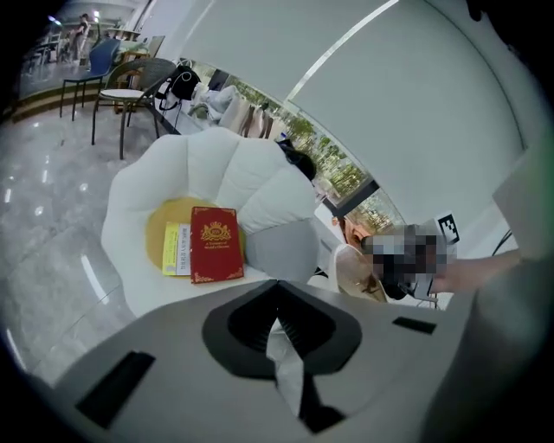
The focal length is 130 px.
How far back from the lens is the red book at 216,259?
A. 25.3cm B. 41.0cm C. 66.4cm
B. 41.0cm
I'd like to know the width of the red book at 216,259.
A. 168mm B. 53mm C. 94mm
A. 168mm
